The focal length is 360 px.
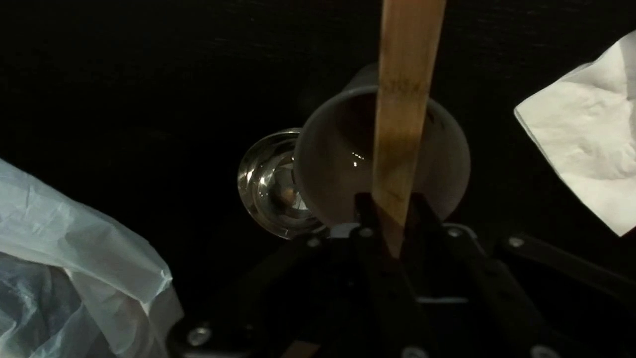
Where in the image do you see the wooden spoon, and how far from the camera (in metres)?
(406, 95), 0.124 metres

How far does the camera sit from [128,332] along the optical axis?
0.214 meters

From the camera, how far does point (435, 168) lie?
22.3cm

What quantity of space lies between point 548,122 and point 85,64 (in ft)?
1.551

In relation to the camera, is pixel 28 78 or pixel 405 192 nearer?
pixel 405 192

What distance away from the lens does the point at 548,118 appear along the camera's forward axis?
0.339 m

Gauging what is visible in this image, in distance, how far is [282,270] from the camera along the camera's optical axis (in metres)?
0.105

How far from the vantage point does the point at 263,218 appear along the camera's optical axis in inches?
14.60

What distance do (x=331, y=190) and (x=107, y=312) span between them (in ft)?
0.494

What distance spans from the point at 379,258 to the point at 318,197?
13.0 cm

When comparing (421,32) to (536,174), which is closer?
(421,32)

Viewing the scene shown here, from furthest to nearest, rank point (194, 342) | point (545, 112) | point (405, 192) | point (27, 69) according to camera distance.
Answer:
point (27, 69) → point (545, 112) → point (405, 192) → point (194, 342)

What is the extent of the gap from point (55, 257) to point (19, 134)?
36.0 centimetres

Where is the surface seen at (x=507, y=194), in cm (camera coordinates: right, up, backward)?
(19.6, -1.5, -38.4)

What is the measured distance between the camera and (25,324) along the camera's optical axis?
16.7 cm

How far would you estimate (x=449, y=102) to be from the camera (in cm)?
35.1

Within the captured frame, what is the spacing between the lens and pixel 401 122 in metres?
0.130

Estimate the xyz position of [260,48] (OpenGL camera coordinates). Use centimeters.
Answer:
(-5.8, 12.8, -35.5)
